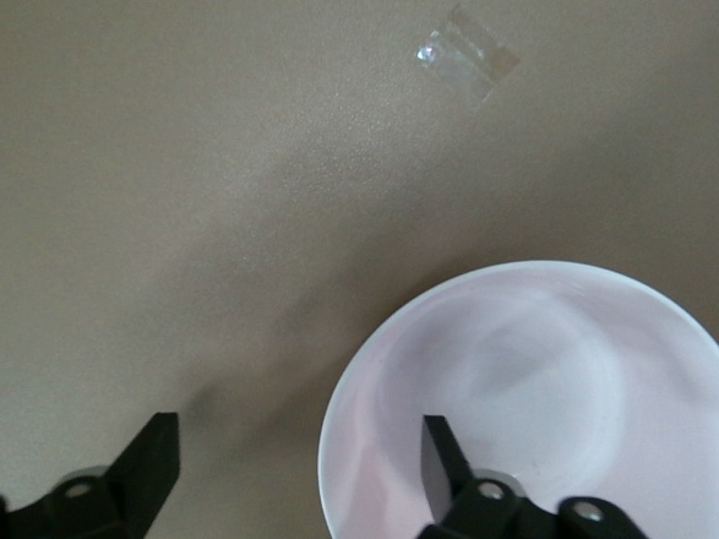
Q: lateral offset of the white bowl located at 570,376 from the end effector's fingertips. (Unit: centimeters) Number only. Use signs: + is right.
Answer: 9.7
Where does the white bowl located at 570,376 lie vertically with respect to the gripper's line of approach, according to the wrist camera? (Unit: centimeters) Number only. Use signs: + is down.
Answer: -1.6
